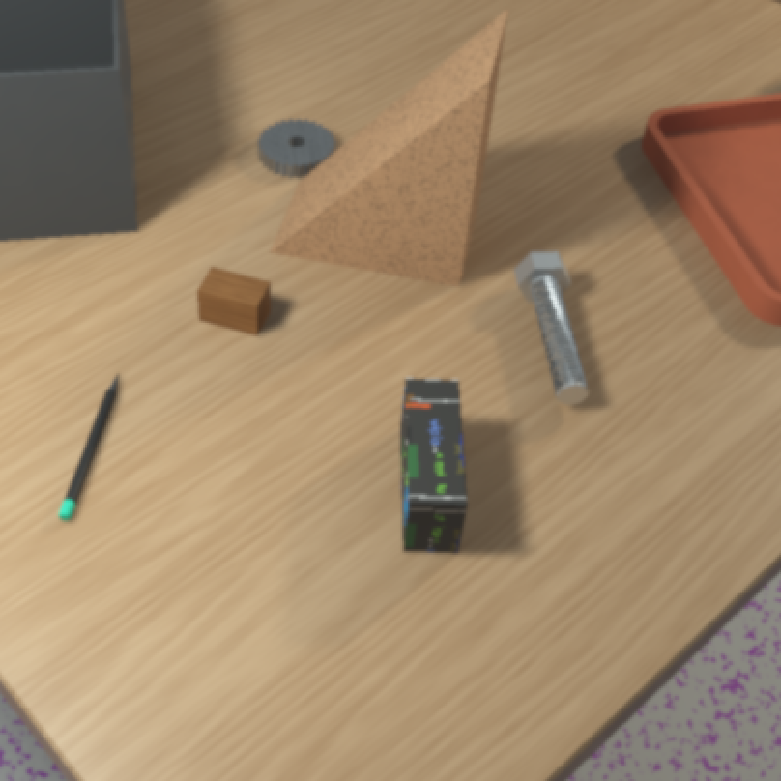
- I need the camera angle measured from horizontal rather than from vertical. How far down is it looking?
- approx. 48 degrees
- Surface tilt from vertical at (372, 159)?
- approx. 39 degrees
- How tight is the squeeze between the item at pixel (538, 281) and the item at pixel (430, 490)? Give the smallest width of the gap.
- approx. 7 cm
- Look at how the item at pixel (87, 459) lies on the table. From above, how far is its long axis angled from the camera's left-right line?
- approx. 83 degrees
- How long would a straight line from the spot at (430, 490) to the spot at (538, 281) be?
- approx. 21 cm
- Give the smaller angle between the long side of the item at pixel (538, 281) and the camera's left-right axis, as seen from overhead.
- approx. 85 degrees
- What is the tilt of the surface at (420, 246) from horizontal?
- approx. 90 degrees
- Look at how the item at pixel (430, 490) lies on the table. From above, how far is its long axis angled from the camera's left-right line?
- approx. 89 degrees
